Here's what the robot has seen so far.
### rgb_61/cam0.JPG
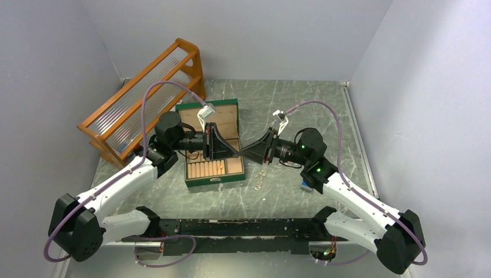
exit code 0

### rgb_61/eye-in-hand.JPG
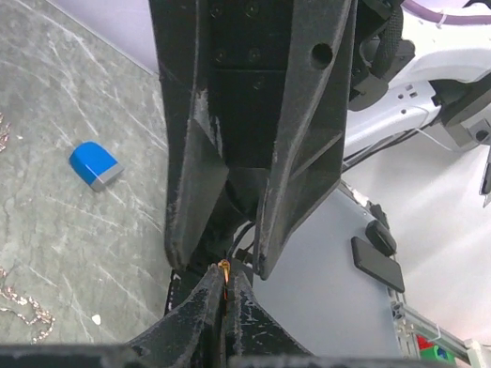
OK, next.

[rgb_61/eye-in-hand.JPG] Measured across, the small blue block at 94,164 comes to 5.6 centimetres.
